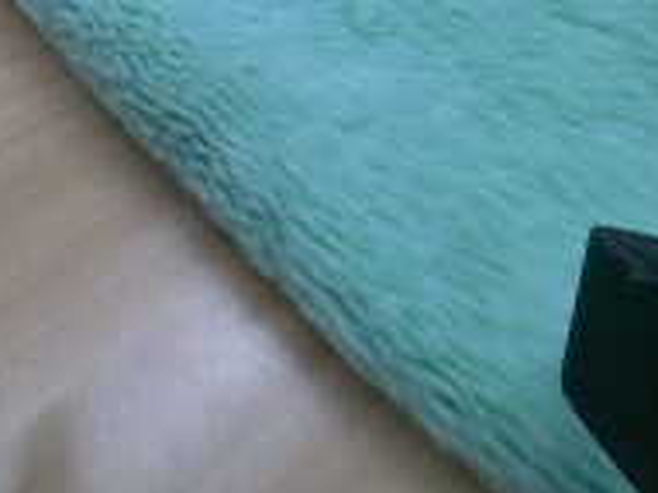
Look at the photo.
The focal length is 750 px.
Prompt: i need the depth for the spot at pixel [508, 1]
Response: 17.2 cm

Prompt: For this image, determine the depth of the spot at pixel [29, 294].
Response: 13.1 cm

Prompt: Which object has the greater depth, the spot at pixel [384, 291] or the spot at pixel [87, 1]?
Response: the spot at pixel [87, 1]

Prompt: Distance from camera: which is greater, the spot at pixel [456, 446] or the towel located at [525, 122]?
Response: the towel located at [525, 122]

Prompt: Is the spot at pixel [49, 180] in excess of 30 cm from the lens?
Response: nope

